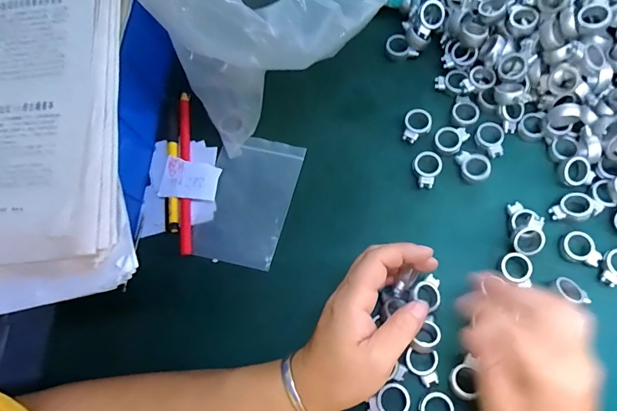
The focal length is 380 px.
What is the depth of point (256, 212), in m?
0.350
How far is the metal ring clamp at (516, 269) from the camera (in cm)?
32.1
